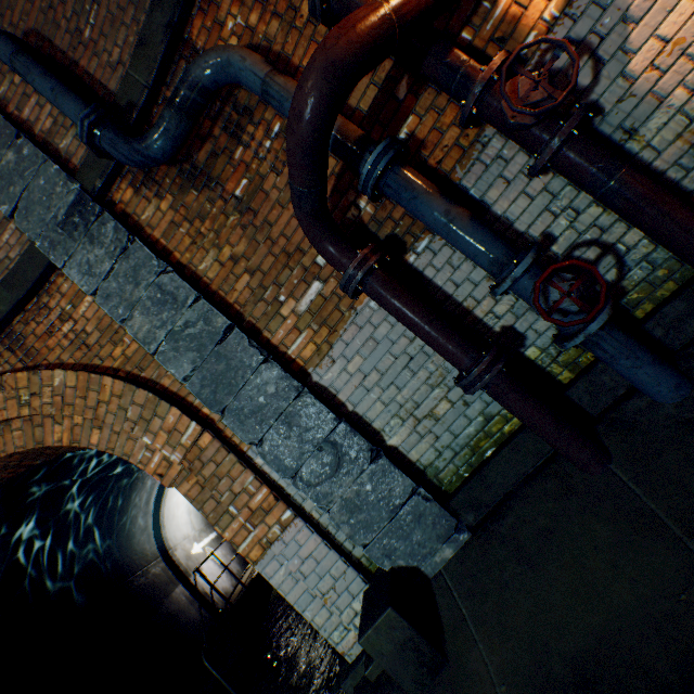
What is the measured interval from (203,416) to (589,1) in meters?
3.75

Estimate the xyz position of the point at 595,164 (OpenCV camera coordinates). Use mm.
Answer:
(1296, -951, 1807)

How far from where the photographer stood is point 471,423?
2623mm

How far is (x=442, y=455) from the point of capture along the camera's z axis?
2701 millimetres

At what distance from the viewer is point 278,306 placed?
2.91m

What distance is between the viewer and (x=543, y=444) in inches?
94.8

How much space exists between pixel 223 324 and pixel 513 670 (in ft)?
9.31

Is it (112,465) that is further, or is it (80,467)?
(112,465)

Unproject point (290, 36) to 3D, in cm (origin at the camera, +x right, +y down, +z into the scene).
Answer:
(-41, -225, 251)

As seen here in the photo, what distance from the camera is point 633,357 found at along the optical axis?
1939 mm

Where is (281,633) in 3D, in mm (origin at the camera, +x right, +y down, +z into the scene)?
(-1356, 5928, 7172)

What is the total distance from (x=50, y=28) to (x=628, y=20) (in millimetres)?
4551

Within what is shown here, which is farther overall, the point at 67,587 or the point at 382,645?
the point at 67,587

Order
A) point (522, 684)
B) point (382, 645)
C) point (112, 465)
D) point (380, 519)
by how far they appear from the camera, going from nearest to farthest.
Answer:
point (522, 684) < point (382, 645) < point (380, 519) < point (112, 465)

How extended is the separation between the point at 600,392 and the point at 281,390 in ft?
7.27

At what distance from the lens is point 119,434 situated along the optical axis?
3113 millimetres

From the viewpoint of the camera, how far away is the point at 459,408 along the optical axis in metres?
2.63

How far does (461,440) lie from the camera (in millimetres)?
2658

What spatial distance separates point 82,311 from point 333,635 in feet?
11.8

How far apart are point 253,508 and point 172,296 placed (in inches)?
73.4

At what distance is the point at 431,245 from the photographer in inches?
98.7

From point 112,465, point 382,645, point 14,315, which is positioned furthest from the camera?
point 112,465

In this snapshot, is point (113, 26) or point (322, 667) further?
point (322, 667)
